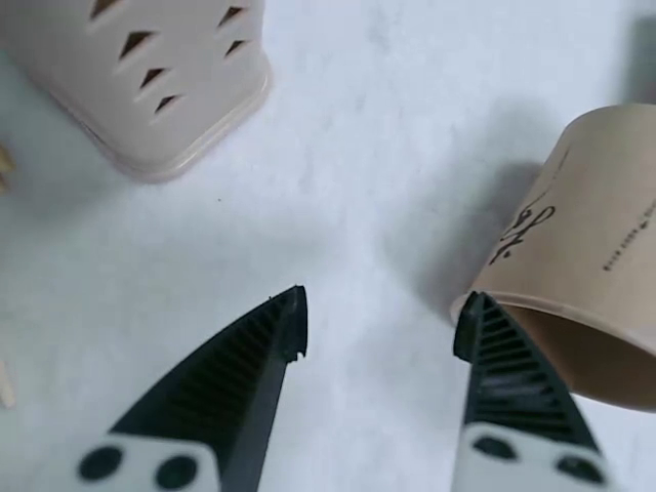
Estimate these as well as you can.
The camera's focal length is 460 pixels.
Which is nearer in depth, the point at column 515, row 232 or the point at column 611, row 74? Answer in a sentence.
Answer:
The nearer to the camera, of the point at column 515, row 232 and the point at column 611, row 74, is the point at column 515, row 232.
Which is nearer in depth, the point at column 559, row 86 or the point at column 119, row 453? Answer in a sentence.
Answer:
The nearer to the camera, of the point at column 559, row 86 and the point at column 119, row 453, is the point at column 119, row 453.
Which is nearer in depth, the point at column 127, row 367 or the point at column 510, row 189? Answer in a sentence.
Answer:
The nearer to the camera, of the point at column 127, row 367 and the point at column 510, row 189, is the point at column 127, row 367.
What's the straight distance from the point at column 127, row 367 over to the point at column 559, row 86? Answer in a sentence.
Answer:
The segment joining the point at column 127, row 367 and the point at column 559, row 86 has a length of 20.7 centimetres.
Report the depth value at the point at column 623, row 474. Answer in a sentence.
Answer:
From the lens, the point at column 623, row 474 is about 18.0 centimetres away.
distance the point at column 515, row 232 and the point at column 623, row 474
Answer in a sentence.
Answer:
The point at column 623, row 474 lies at a distance from the point at column 515, row 232 of about 11.3 centimetres.
